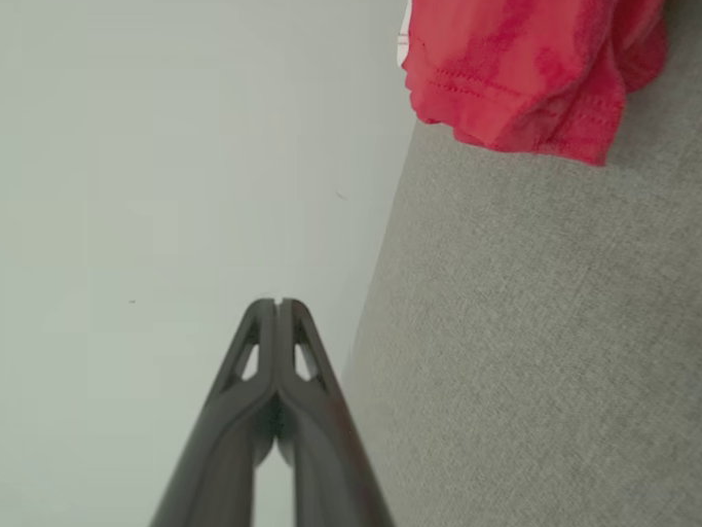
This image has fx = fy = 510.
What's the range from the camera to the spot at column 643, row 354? 0.185m.
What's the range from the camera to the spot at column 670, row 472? 0.172m.
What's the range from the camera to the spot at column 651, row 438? 0.179m.
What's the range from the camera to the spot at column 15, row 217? 0.467m.
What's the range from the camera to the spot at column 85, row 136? 0.463m.
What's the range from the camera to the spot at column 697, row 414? 0.165m.
